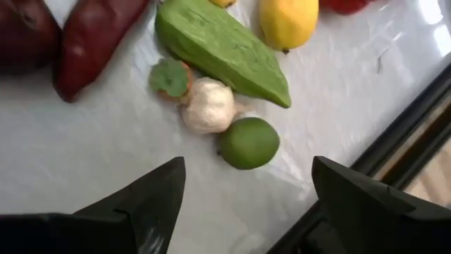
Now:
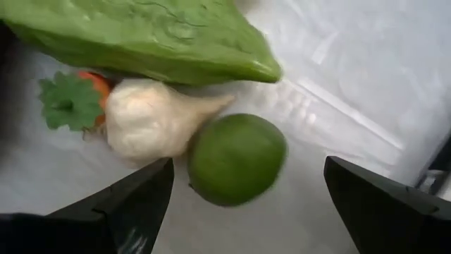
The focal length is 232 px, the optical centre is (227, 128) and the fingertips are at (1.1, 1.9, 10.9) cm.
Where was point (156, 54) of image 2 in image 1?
[239, 73]
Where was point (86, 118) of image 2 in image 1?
[176, 90]
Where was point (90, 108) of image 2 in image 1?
[181, 86]
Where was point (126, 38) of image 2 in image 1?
[228, 59]
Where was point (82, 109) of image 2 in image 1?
[176, 84]
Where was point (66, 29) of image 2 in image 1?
[201, 43]
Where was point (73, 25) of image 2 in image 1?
[207, 43]
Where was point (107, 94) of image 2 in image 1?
[192, 83]
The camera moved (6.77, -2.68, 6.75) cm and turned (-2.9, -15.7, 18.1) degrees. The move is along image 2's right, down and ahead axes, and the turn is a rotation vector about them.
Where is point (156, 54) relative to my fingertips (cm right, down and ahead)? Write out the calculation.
In image 1: (239, 73)
Lens distortion: small
Corrected for the turn = (239, 73) rotated by (2.9, 15.7, -18.1) degrees = (284, 46)
Shift in x = 284 - 156 = 128 px
Pixels from centre = 284 - 227 = 57 px
Depth = (focal length * move right - pixels from centre * move ahead) / shift = (232 * 6.77 - 57 * 6.75) / 128 = (1570.64 - 384.75) / 128 = 1185.89 / 128 = 9.3 cm
Right of the camera = (x - centre x) * depth / focal length = (156 - 227) * 9.3 / 232 = -2.8 cm
Down from the camera = (y - centre y) * depth / focal length = (54 - 128) * 9.3 / 232 = -3.0 cm
From the fingertips = (right, down, depth) - fingertips = (-2.8, -3.0, 9.3) - (1.1, 1.9, 10.9) = (-3.9, -4.9, -1.6) cm
Between the fingers? no
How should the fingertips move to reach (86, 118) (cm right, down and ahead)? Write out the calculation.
In image 1: (176, 90)
Lens distortion: small
Corrected for the turn = (176, 90) rotated by (2.9, 15.7, -18.1) degrees = (228, 87)
Shift in x = 228 - 86 = 142 px
Pixels from centre = 228 - 227 = 1 px
Depth = (focal length * move right - pixels from centre * move ahead) / shift = (232 * 6.77 - 1 * 6.75) / 142 = (1570.64 - 6.75) / 142 = 1563.89 / 142 = 11.0 cm
Right of the camera = (x - centre x) * depth / focal length = (86 - 227) * 11.0 / 232 = -6.7 cm
Down from the camera = (y - centre y) * depth / focal length = (118 - 128) * 11.0 / 232 = -0.5 cm
From the fingertips = (right, down, depth) - fingertips = (-6.7, -0.5, 11.0) - (1.1, 1.9, 10.9) = (-7.8, -2.4, 0.1) cm
Between the fingers? no
